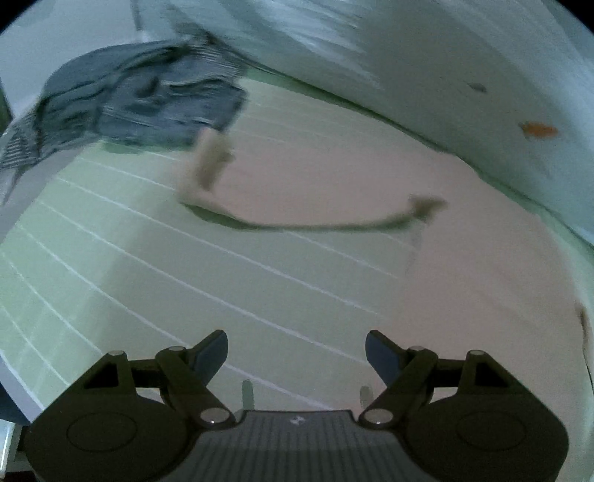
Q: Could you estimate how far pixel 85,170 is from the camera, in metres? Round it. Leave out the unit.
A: 0.29
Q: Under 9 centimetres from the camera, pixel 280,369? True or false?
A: False
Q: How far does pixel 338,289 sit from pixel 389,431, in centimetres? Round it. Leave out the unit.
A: 19
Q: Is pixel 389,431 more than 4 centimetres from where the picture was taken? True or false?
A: True
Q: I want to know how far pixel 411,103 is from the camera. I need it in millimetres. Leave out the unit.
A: 366
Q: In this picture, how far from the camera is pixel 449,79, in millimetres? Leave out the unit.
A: 290
